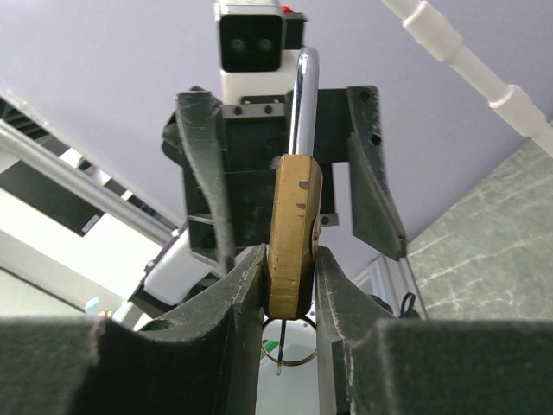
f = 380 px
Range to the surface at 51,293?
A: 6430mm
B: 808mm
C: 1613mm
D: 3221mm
D: 3221mm
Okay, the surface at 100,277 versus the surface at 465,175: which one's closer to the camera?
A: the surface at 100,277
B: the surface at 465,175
B: the surface at 465,175
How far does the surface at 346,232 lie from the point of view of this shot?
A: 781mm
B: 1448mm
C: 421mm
A: 781mm
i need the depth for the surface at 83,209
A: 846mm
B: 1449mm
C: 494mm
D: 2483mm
A: 846mm
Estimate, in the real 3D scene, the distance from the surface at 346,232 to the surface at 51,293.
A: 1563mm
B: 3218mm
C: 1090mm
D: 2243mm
B: 3218mm
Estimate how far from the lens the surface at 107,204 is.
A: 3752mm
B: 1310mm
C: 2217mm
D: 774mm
D: 774mm
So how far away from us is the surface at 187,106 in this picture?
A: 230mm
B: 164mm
A: 230mm
